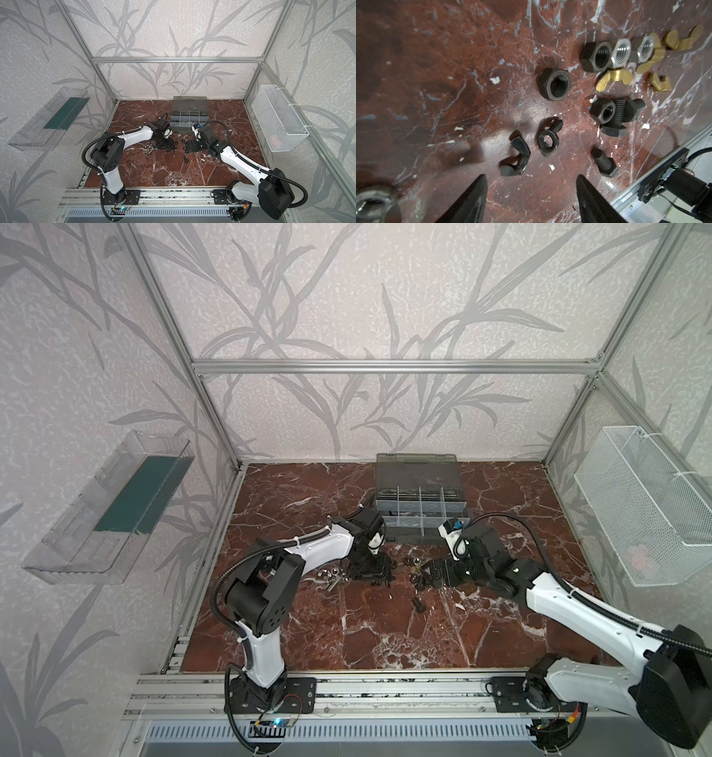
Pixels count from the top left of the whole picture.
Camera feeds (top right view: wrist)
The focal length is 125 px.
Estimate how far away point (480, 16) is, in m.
0.074
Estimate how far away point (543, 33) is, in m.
0.092
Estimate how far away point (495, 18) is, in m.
0.078
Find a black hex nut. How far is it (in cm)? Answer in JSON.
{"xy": [543, 83], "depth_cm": 9.4}
